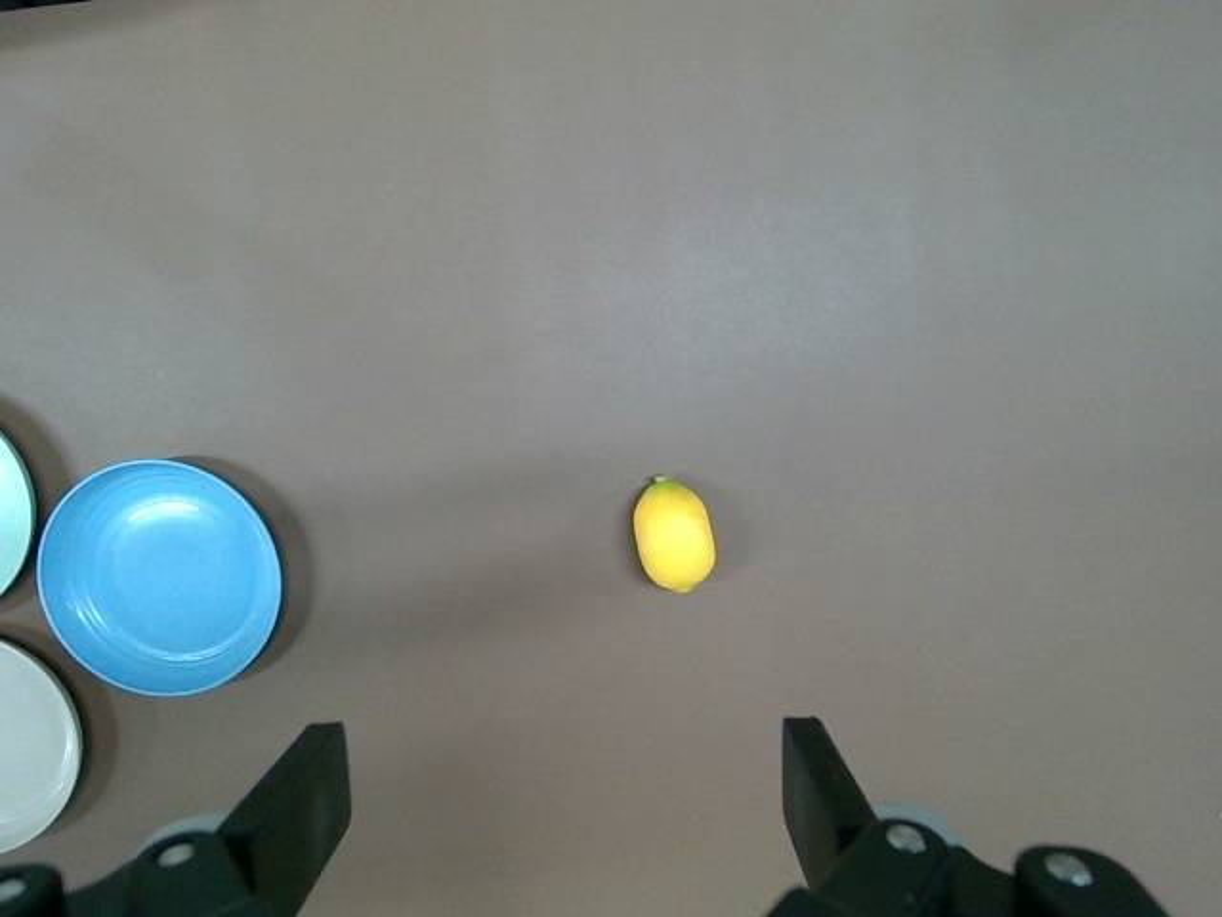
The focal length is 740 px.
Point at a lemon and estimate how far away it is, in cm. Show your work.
Position in the image: (673, 526)
Edge pixels: (662, 475), (685, 591)
Apparent span = sqrt((685 - 662)^2 + (591 - 475)^2) = 118 px
Actual span: about 9.1 cm
Depth = focal length * actual span / apparent span = 740 * 9.1 / 118 = 57.1 cm
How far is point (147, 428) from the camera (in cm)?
60.3
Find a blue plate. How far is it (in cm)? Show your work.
Position in the image: (159, 564)
Edge pixels: (39, 577), (279, 577)
Apparent span = 279 - 39 = 240 px
Actual span: about 19.1 cm
Depth = focal length * actual span / apparent span = 740 * 19.1 / 240 = 58.9 cm
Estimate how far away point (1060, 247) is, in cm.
58.4
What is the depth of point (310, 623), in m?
0.622
